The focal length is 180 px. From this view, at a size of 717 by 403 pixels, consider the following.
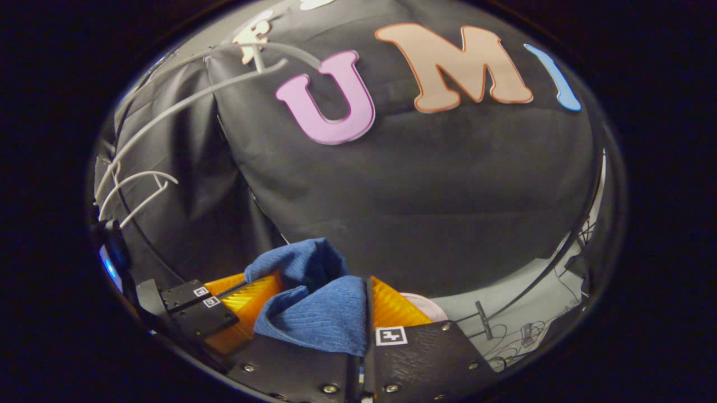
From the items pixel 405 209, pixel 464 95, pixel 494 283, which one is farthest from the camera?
pixel 494 283

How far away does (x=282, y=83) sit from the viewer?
0.403 m

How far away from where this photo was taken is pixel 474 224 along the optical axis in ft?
1.647

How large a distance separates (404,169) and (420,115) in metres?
0.183

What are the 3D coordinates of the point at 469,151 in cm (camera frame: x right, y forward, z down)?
(28.9, 39.3, -16.2)

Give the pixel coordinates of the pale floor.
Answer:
[538,313]

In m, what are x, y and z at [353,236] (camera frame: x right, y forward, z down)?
(-0.028, 0.674, 0.133)

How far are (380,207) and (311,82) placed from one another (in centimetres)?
50.2

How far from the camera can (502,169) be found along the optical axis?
377mm

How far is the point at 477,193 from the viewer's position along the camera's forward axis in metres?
0.448

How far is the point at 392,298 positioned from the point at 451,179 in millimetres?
451

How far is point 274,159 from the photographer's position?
1.845 feet

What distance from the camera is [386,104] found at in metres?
0.391

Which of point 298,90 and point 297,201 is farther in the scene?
point 297,201

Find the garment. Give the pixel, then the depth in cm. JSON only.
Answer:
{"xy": [319, 319], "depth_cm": 7.4}

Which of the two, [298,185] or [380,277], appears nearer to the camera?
[298,185]

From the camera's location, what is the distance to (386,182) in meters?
0.524

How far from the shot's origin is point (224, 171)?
57.1 centimetres

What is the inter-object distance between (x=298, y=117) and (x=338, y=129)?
0.465ft
